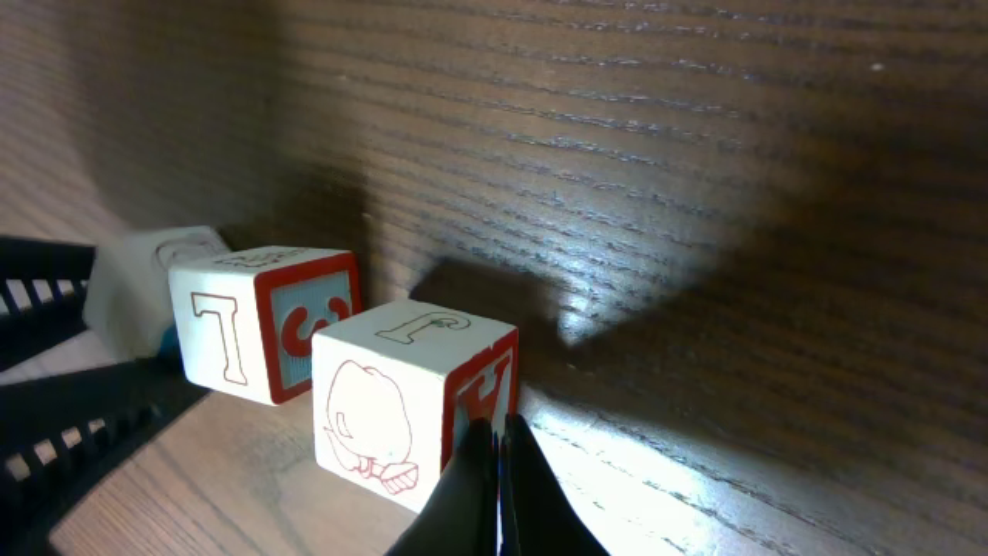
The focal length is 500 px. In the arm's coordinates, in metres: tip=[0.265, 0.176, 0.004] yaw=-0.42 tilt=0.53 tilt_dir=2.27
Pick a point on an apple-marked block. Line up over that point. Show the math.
Apple-marked block: at (128, 303)
Spot straight below the gripper: (527, 418)
Error right in the picture ≈ -0.096 m
Error up in the picture ≈ 0.021 m
Picture right, in the arm's axes = (cos(yaw), sin(yaw)) = (cos(-0.42), sin(-0.42)) = (0.913, -0.408)
Picture up, in the arm's axes = (-sin(yaw), cos(yaw)) = (0.408, 0.913)
Move = error right · picture right + error up · picture up = -0.096 · (0.913, -0.408) + 0.021 · (0.408, 0.913) = (-0.079, 0.058) m
Target = tip + move = (0.265, 0.176) + (-0.079, 0.058) = (0.186, 0.234) m
Distance to move = √((-0.079)² + 0.058²) = 0.098 m
Lined up before moving (within 0.02 m)? 0.098 ≥ 0.02, so no
